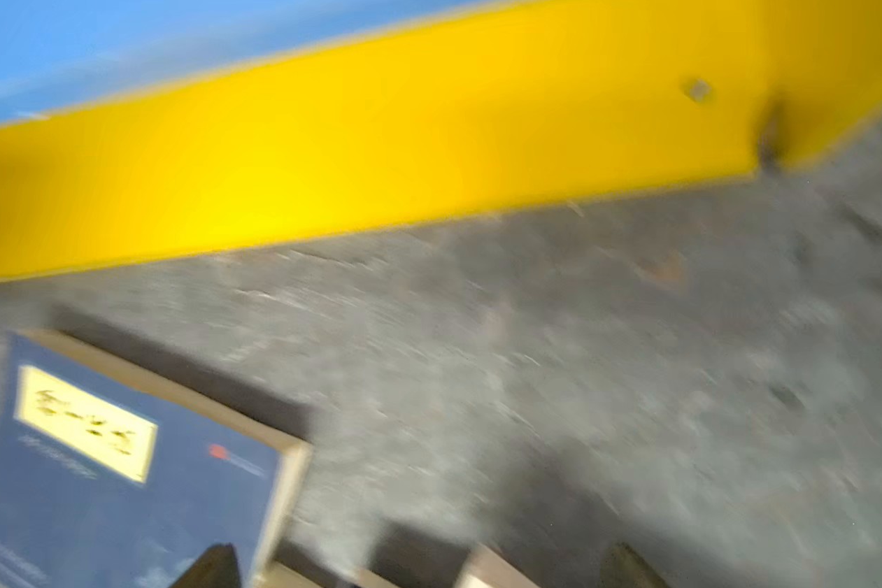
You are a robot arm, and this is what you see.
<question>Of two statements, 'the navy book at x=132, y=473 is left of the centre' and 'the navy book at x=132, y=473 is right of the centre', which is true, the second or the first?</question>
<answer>The first.</answer>
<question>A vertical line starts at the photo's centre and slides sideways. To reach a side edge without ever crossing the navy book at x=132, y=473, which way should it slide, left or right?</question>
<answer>Right.</answer>
